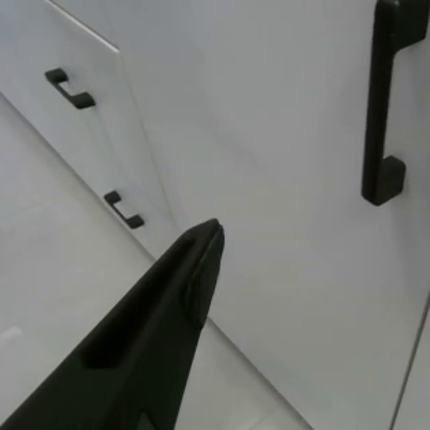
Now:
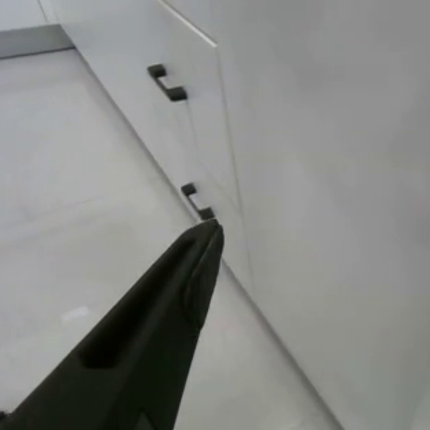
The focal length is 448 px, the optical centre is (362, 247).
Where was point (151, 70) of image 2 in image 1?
[49, 75]
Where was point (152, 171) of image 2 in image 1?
[70, 179]
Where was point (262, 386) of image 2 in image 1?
[218, 387]
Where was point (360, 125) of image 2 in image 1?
[276, 132]
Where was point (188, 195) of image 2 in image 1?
[112, 203]
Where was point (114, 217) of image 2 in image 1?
[33, 233]
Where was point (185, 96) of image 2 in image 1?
[92, 102]
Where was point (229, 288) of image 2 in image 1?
hidden
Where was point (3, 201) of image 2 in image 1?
out of view
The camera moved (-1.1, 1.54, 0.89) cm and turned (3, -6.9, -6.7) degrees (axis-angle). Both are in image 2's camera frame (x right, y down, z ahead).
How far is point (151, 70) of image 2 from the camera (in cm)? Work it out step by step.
In image 1: (49, 75)
Lens distortion: small
With the camera's turn undone = (49, 75) rotated by (-3, 6.9, 6.7) degrees = (147, 83)
Disparity in y = 83 − 70 = 13 px
Pixels from centre = 83 − 247 = -164 px
Depth = (focal length × move down − pixels from centre × move ahead) / disparity = (448 × 1.54 − (-164) × 0.89) / 13 = (689.92 − (-145.96)) / 13 = 835.88 / 13 = 64.3 cm
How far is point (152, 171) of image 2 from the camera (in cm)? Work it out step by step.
In image 1: (70, 179)
Lens distortion: small
With the camera's turn undone = (70, 179) rotated by (-3, 6.9, 6.7) degrees = (151, 178)
Disparity in y = 178 − 171 = 7 px, too small to triangulate
Depth ≈ 113.4 cm
